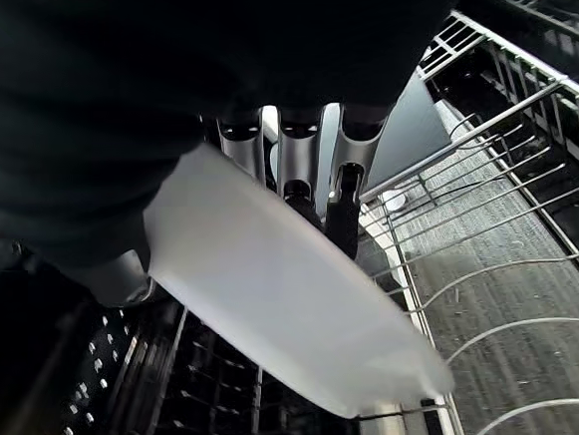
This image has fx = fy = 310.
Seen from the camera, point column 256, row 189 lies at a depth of 0.085 m.
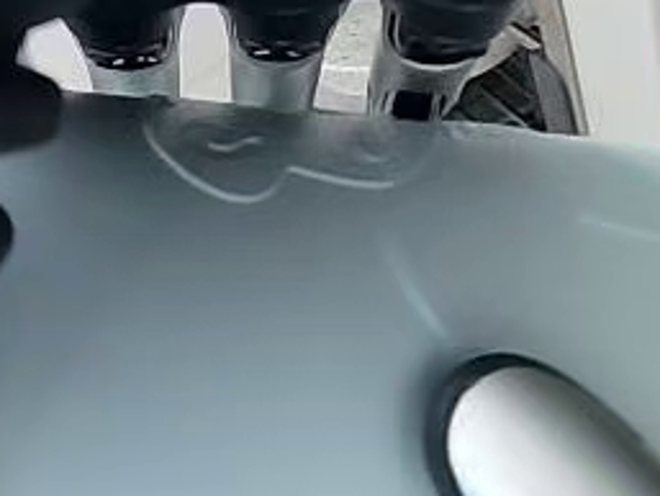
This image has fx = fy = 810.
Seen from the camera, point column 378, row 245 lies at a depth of 0.101 m.
